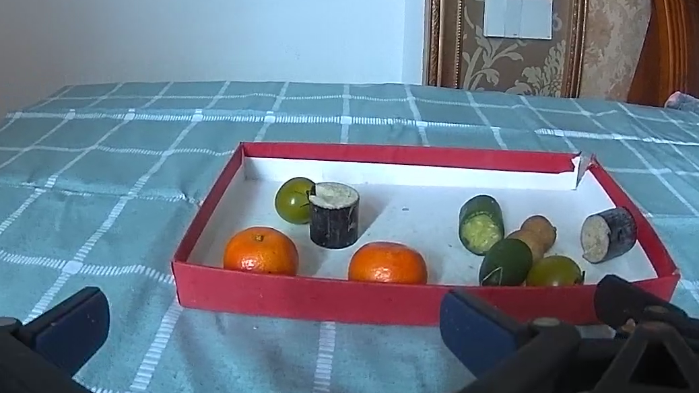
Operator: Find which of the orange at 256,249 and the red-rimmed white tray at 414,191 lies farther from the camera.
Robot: red-rimmed white tray
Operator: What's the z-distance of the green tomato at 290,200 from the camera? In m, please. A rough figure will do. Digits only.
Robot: 0.35
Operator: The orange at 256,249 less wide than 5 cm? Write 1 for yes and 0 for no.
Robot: 1
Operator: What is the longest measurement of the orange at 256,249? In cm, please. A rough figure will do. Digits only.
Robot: 4
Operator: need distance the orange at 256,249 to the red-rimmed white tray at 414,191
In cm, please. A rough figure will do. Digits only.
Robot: 18
